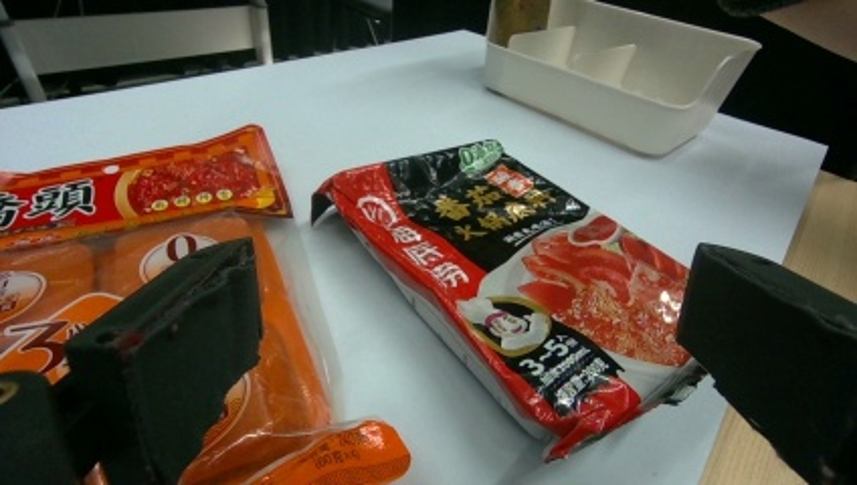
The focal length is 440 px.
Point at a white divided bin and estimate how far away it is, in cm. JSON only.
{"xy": [625, 71], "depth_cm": 49.0}
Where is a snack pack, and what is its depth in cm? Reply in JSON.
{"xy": [546, 294], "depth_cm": 19.8}
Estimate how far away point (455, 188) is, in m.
0.291
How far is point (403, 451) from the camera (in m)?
0.150
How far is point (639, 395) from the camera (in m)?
0.154
